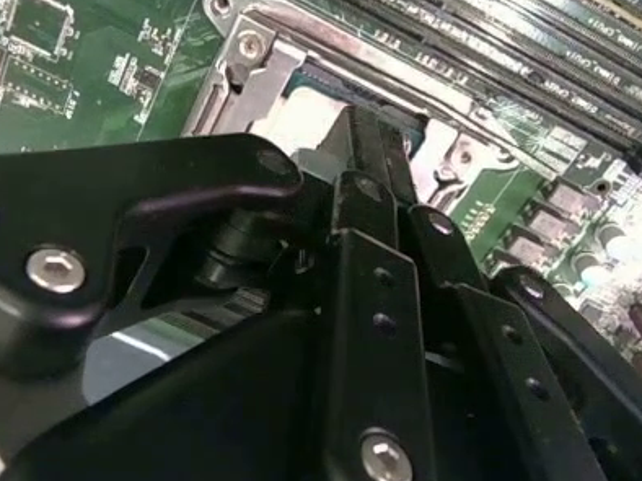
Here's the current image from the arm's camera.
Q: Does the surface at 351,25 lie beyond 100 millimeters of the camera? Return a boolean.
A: True
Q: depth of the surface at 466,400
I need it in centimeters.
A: Estimated at 9.0 centimeters.
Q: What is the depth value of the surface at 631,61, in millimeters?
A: 174 millimeters, roughly.
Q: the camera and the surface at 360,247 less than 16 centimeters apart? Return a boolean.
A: True
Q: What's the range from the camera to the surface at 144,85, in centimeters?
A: Roughly 19.1 centimeters.
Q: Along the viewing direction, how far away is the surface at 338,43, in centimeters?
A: Roughly 17.9 centimeters.
